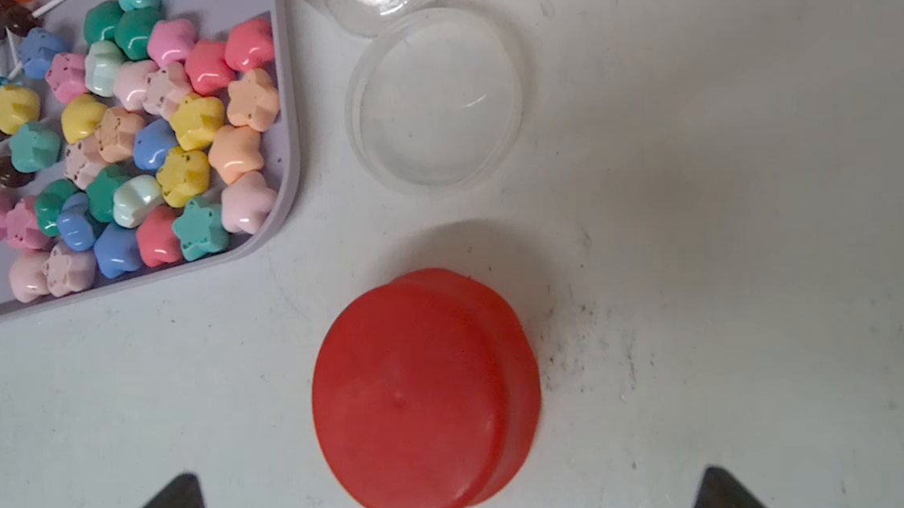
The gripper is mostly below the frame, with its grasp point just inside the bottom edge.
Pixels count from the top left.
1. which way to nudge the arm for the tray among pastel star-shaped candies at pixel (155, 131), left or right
left
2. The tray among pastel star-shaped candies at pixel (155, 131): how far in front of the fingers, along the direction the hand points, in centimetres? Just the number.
15.7
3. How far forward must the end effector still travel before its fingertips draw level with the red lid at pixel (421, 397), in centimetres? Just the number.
5.4
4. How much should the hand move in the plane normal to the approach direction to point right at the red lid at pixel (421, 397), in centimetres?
left by 0.5, down by 3.0
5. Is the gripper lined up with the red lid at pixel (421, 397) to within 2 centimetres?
No
